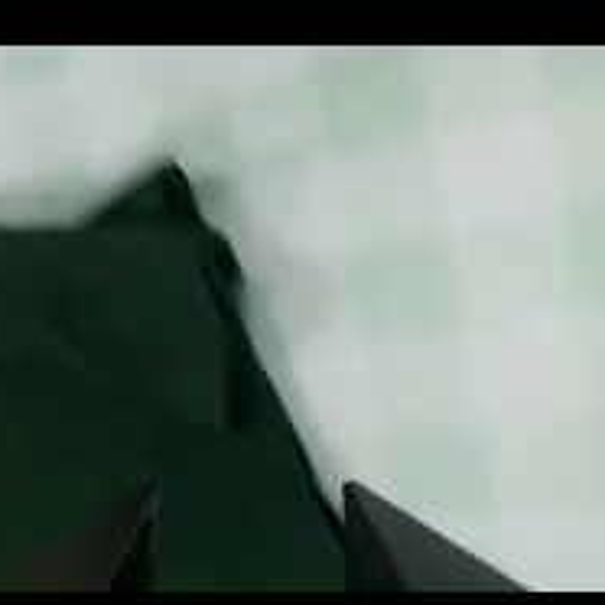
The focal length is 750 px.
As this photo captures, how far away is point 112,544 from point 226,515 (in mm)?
179

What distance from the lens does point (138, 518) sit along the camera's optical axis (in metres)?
0.16

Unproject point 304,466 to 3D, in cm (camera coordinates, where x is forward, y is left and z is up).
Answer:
(31.6, -0.1, -7.0)

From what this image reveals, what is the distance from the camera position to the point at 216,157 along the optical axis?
0.31 m

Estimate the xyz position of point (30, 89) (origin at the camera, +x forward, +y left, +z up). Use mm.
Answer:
(336, 122, 96)

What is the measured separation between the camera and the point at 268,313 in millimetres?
321

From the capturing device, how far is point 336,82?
284 mm

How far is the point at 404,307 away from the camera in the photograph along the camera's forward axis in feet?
0.97

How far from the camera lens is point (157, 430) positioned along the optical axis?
0.33 m

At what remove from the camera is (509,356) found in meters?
0.28

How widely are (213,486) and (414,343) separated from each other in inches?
4.23

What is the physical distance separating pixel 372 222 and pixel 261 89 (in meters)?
0.07

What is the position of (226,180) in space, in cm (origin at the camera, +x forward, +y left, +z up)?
(31.3, 3.2, 5.1)

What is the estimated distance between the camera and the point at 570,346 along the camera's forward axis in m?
0.27

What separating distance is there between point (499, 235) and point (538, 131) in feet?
0.12

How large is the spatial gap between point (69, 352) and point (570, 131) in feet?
0.71

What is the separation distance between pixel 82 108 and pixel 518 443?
0.752ft

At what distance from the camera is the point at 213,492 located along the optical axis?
320 millimetres
